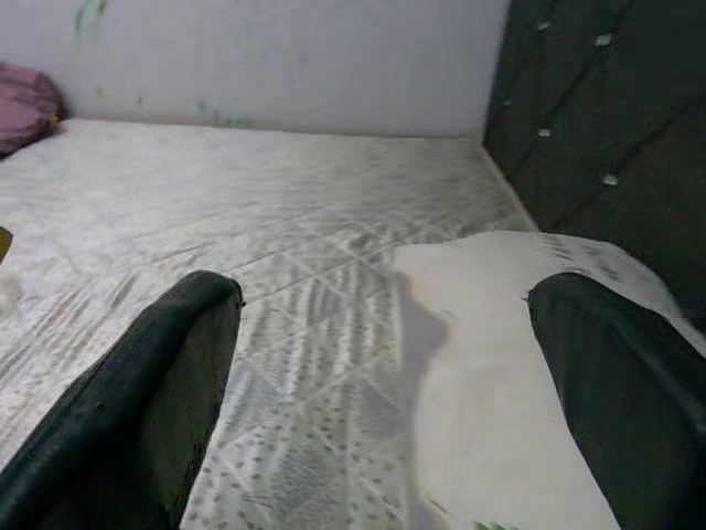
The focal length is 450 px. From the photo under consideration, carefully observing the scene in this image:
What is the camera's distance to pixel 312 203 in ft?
3.12

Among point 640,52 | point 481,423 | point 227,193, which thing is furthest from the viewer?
point 227,193

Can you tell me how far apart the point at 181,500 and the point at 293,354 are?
531mm

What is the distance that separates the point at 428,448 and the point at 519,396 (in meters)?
0.09

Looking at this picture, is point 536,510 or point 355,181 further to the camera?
point 355,181

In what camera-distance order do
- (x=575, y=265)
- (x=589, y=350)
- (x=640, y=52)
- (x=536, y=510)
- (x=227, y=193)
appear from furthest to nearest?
(x=227, y=193) > (x=640, y=52) > (x=575, y=265) > (x=536, y=510) > (x=589, y=350)

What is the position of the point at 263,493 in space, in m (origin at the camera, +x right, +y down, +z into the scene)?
(-0.088, 0.227, 0.441)

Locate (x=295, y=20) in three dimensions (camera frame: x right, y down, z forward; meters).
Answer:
(-0.153, -0.635, 1.192)

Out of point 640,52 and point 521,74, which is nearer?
point 640,52

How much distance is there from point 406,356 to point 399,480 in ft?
0.42

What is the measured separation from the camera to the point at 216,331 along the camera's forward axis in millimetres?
88

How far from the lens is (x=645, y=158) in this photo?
0.59 metres

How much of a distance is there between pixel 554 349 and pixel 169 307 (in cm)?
7.8

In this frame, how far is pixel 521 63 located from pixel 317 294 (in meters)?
0.73

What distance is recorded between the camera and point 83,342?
1.937 feet

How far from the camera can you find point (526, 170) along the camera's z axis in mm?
965

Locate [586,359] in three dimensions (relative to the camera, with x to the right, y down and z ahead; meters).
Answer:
(0.043, 0.018, 0.083)

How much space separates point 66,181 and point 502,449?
1.03 metres

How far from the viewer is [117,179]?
1.01 meters

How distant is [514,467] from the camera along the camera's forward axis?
0.32 metres

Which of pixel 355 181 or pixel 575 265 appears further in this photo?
pixel 355 181

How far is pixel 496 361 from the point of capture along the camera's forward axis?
395mm

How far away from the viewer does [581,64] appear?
29.73 inches
